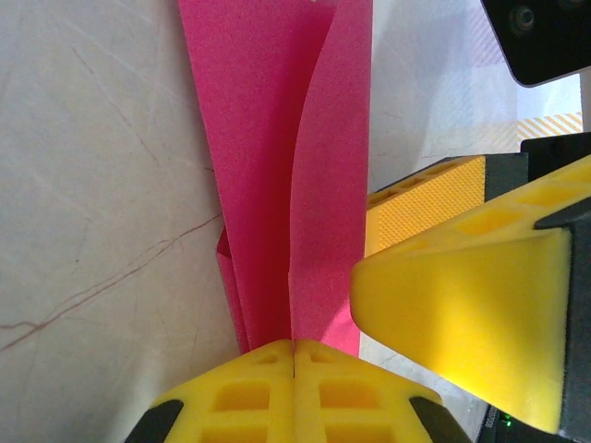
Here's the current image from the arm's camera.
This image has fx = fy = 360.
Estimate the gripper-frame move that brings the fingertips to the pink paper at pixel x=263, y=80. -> Left: 7 millimeters; up: 65 millimeters; forward: 25 millimeters.
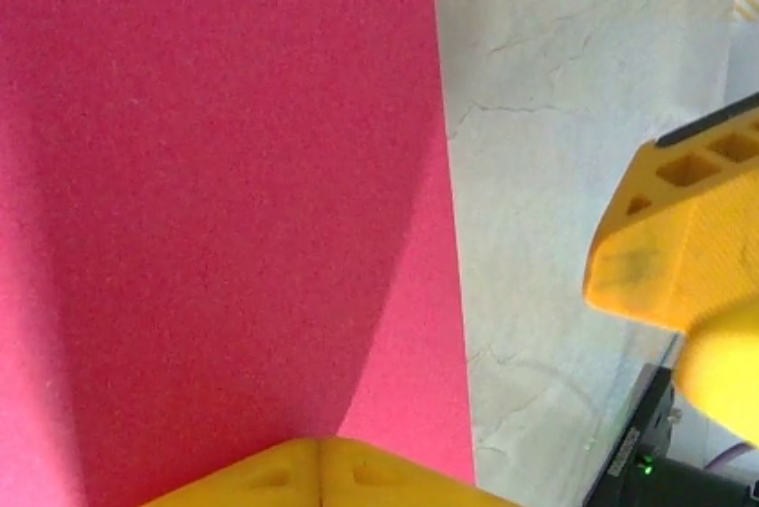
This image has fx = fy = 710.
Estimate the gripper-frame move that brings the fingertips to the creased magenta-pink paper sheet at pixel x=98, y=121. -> Left: 22 millimeters; up: 50 millimeters; back: 1 millimeter.
